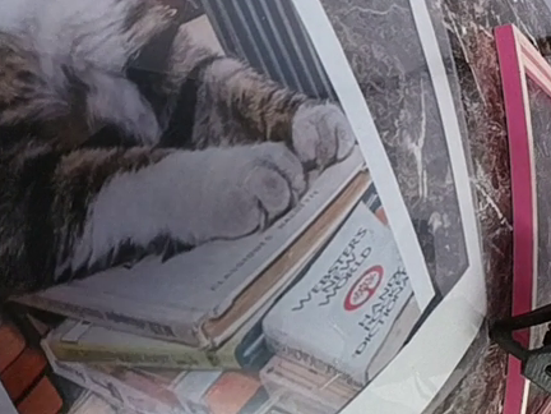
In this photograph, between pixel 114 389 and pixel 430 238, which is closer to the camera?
pixel 114 389

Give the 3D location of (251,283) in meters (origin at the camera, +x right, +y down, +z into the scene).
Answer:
(-0.008, 0.025, 0.145)

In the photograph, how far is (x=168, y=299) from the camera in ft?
0.409

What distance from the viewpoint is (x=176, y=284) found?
0.127 meters

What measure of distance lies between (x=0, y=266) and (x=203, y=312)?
2.48 inches

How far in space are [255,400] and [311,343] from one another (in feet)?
0.105

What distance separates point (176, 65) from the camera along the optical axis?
0.129m

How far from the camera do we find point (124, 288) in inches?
4.55

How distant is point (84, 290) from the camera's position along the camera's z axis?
10.8 centimetres

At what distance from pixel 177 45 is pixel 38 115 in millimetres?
50

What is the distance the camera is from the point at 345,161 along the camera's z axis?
17.7 centimetres

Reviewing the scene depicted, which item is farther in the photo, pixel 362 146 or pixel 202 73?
pixel 362 146

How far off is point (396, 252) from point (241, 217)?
91 mm

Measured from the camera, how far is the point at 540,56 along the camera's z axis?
1.274 ft

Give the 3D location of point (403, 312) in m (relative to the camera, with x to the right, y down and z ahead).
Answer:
(0.063, 0.051, 0.205)

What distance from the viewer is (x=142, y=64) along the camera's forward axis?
121mm

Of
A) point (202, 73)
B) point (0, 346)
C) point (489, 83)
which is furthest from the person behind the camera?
point (489, 83)

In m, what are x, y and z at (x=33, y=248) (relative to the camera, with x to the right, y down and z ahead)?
(-0.061, 0.010, 0.099)

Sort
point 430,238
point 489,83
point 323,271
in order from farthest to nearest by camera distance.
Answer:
point 489,83 → point 430,238 → point 323,271

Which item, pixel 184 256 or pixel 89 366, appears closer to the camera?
pixel 89 366

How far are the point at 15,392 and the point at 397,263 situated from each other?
16.8 centimetres

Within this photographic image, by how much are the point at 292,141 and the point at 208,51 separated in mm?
45

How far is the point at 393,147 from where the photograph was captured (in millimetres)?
215
